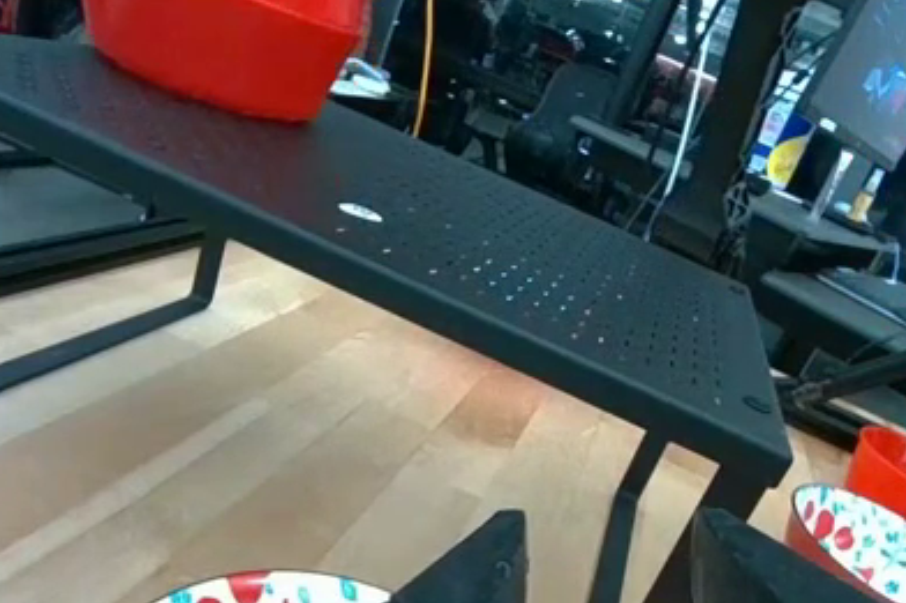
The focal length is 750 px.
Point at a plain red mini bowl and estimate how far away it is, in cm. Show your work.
Pixel: (239, 47)
Opposite edges: (105, 55), (350, 55)
Size in pixels = 350 - 105 = 245 px
Actual size ≈ 10.1 cm
Distance from the camera = focal length × actual size / size in pixels = 750 × 10.1 / 245 = 30.9 cm
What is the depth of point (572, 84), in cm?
173.0
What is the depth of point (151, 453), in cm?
34.3
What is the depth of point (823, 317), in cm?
99.5
